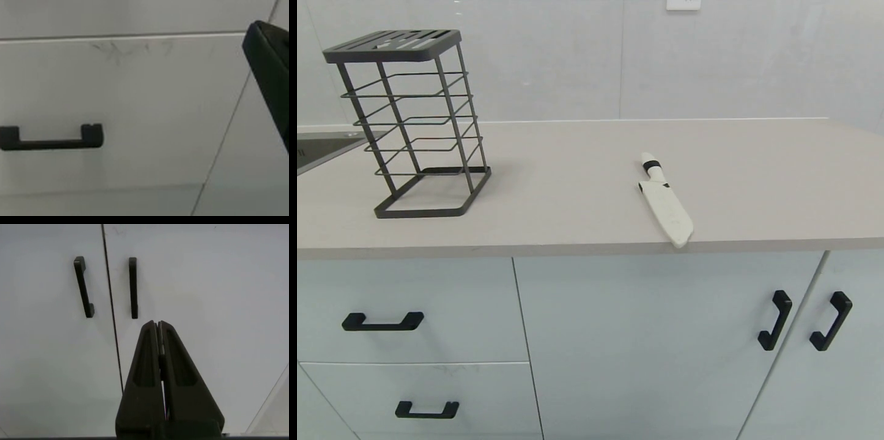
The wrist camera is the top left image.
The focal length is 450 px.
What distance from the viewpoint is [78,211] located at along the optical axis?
0.563 meters

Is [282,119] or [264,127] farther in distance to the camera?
[264,127]

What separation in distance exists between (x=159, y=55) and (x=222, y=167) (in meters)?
0.194

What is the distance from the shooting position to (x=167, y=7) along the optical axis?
0.384 m

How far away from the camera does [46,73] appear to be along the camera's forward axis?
0.399 metres

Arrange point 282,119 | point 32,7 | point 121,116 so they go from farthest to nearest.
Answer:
point 121,116 → point 32,7 → point 282,119

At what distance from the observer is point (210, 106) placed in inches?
18.83

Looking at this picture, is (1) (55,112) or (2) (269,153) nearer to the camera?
(1) (55,112)

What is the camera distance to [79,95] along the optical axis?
0.428m

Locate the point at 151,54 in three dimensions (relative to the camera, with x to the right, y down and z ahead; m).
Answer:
(0.005, -0.049, 0.414)

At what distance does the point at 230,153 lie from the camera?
541 millimetres

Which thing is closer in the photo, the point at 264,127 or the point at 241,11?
the point at 241,11

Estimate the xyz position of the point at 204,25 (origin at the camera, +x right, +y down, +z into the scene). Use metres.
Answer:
(0.051, -0.072, 0.407)

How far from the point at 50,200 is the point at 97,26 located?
24.8cm

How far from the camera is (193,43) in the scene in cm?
41.7

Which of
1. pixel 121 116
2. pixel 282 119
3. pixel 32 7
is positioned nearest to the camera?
pixel 282 119

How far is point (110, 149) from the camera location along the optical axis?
492 millimetres

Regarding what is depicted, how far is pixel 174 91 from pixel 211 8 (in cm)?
9.2

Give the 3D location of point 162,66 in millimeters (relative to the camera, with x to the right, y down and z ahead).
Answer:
(15, -39, 428)

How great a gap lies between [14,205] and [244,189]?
0.279m

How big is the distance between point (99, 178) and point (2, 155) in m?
0.119

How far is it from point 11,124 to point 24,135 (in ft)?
0.068

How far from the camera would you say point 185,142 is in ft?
1.679
